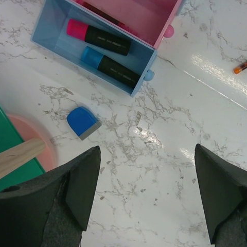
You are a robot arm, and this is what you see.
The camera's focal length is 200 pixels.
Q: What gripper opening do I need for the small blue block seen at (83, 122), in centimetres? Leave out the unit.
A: 5.3
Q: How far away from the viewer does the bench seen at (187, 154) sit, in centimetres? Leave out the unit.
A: 39.2
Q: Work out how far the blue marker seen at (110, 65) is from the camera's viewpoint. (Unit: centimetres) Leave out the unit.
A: 33.9
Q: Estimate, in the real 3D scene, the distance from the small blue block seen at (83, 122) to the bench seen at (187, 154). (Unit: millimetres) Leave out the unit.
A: 204
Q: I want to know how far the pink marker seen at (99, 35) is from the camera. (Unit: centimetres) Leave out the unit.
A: 32.8
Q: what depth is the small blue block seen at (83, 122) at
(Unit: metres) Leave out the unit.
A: 0.357
